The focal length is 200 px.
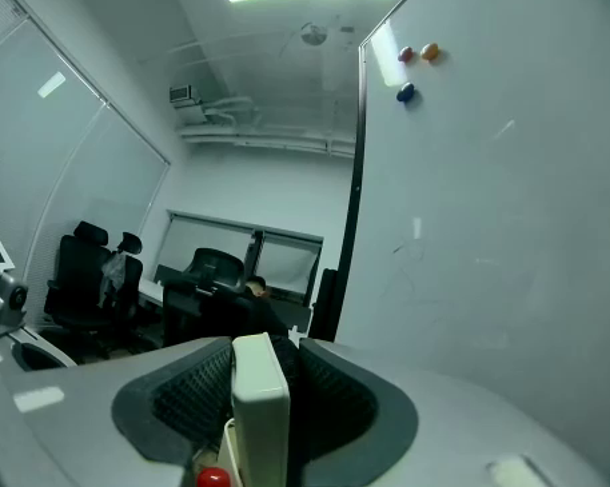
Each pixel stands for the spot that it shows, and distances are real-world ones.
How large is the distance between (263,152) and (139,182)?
5.201ft

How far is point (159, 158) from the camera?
1987mm

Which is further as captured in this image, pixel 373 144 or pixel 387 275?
pixel 373 144

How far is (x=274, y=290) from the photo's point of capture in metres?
2.213

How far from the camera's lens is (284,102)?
2140mm

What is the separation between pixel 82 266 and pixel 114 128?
1.402 meters

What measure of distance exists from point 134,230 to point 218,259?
1824mm

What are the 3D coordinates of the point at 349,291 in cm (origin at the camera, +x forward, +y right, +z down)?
(23.3, 5.2, 5.6)

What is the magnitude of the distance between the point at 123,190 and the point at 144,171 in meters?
0.374

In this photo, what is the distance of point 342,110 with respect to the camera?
214.4 centimetres

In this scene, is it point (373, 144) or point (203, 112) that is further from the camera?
point (203, 112)

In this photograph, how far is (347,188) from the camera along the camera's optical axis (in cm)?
229.2

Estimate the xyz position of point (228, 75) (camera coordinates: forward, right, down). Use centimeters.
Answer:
(182.9, -81.0, -199.1)

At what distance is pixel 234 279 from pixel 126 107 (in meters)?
2.196

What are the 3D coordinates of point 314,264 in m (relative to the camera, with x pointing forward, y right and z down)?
(2.243, 0.107, 0.237)

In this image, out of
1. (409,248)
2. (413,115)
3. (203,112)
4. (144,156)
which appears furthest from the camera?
(203,112)

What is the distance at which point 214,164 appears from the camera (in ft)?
7.925

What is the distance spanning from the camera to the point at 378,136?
0.268 meters

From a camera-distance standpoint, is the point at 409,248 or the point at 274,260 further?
the point at 274,260

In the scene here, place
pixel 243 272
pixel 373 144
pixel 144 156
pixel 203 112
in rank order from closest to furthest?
pixel 373 144, pixel 243 272, pixel 144 156, pixel 203 112

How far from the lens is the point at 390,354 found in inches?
6.13

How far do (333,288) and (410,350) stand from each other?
12.7 centimetres

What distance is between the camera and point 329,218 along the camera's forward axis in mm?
2217
